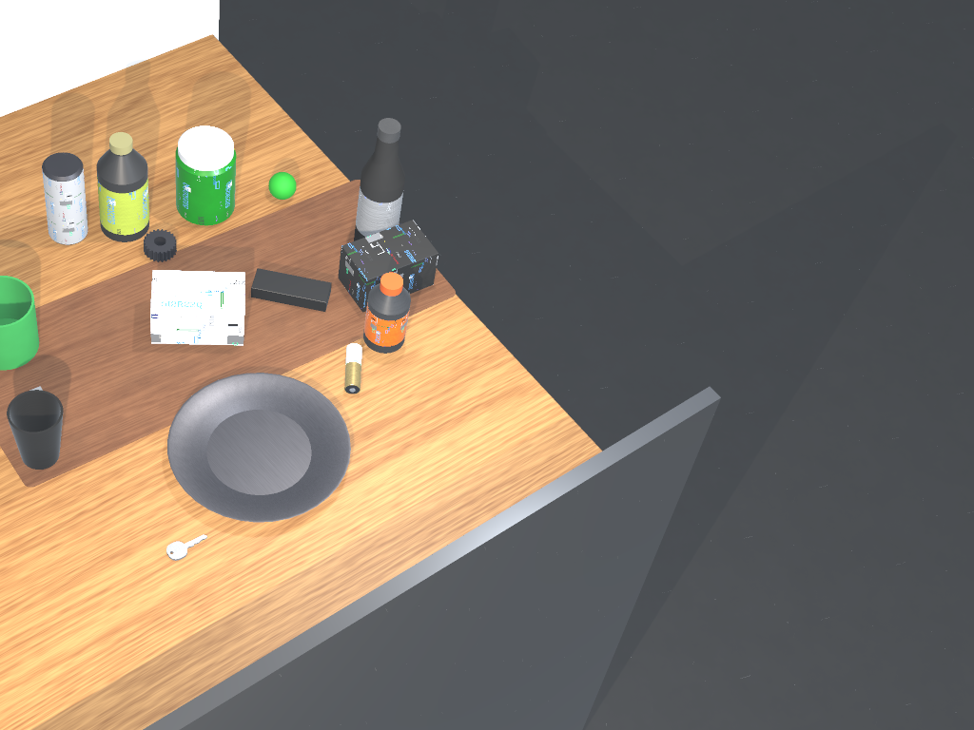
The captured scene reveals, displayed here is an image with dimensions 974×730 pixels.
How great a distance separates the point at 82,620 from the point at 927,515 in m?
1.70

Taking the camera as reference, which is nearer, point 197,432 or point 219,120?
point 197,432

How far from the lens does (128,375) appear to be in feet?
7.10

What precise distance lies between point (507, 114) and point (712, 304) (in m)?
0.63

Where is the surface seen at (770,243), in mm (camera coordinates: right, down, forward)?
(585, -250, 3427)

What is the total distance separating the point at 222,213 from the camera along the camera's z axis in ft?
7.64

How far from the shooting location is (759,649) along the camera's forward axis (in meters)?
2.83

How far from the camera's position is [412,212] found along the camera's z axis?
3341 mm

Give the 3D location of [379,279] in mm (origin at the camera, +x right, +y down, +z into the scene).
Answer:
(-146, -115, 2246)

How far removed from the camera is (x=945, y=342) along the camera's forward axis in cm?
332.5

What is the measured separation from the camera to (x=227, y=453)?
210.8 cm

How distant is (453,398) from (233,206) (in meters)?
0.43

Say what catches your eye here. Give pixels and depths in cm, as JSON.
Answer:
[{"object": "ball", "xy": [282, 185], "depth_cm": 236.2}, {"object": "box", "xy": [385, 258], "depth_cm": 226.0}]

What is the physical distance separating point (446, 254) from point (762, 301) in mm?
638

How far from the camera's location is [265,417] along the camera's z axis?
2150mm

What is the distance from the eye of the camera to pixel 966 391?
3254 millimetres

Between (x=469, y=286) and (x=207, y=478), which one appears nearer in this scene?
(x=207, y=478)

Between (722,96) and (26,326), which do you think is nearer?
(26,326)
